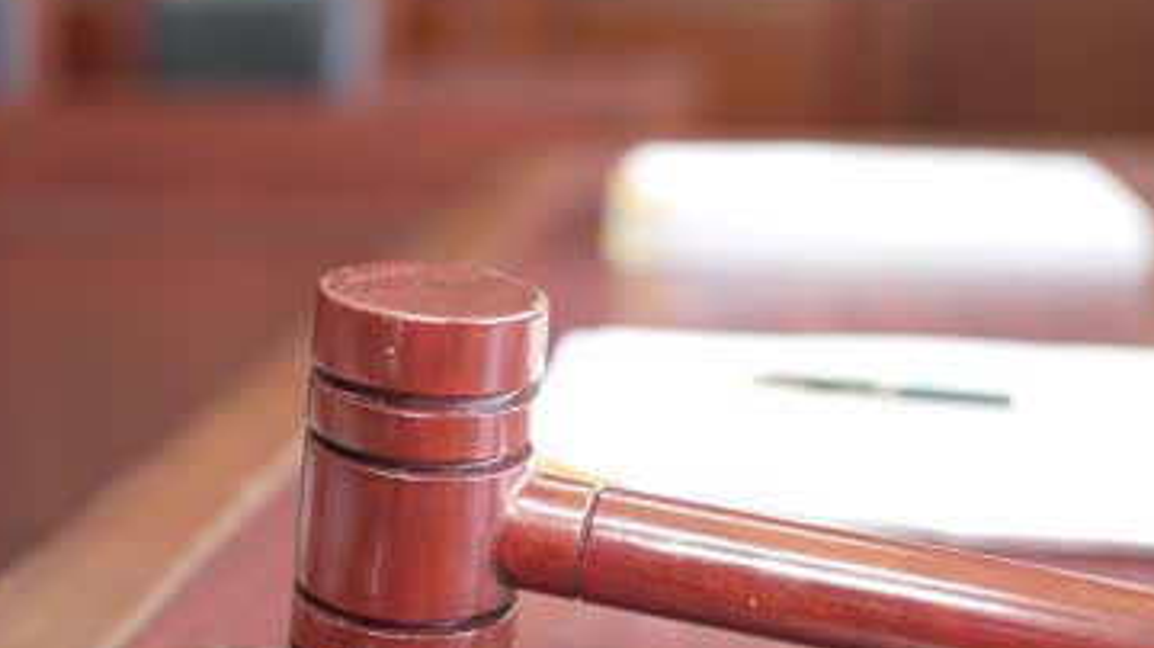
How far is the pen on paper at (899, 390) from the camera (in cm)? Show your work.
Edge pixels: (756, 378), (1012, 401)
Real span: about 9.8 cm
Span in pixels = sqrt((1012 - 756)^2 + (401 - 378)^2) = 257 px
Focal length: about 1630 px
Distance from the camera = focal length * real span / span in pixels = 1630 * 9.8 / 257 = 62.2 cm
